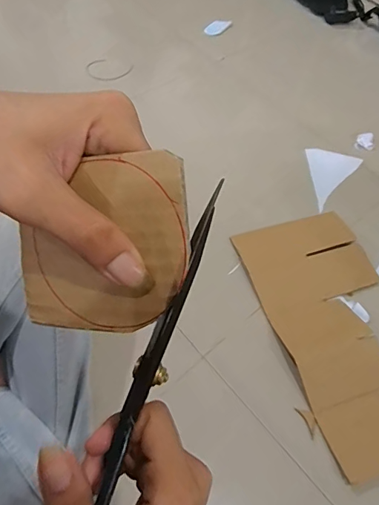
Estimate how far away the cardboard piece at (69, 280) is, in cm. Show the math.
Endpoints: (104, 155), (104, 332)
True span ≈ 8.6 cm
Span in the image = 332 - 155 = 177 px
Focal length ≈ 420 px
Depth = focal length × true span / span in the image = 420 × 8.6 / 177 = 20.4 cm
